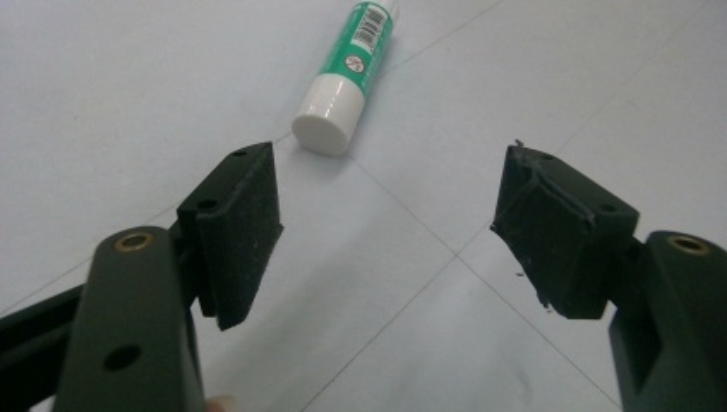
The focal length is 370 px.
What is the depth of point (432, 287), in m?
0.15
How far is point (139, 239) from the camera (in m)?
0.08
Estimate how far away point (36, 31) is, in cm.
19.2
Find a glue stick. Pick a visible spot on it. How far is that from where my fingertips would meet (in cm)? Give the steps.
Where the fingertips would meet: pixel (380, 189), depth ~ 10.8 cm
Glue stick: pixel (330, 114), depth ~ 15.2 cm
Forward = object depth - fingertip depth = 15.2 - 10.8 = 4.4 cm
Right of the fingertips ~ -1.8 cm
Down from the fingertips ~ -3.3 cm
Total distance = sqrt(forward**2 + right**2 + down**2) = sqrt(4.4**2 + (-1.8)**2 + (-3.3)**2) = 5.8 cm
